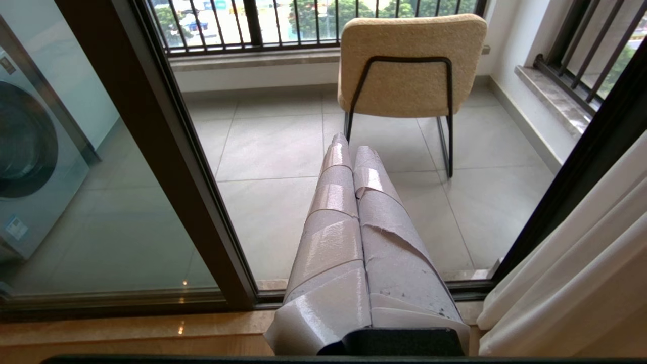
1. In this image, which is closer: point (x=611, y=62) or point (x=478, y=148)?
Point (x=611, y=62)
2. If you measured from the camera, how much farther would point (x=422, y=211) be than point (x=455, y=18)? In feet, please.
Approximately 1.4ft
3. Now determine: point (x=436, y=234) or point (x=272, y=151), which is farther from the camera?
Point (x=272, y=151)
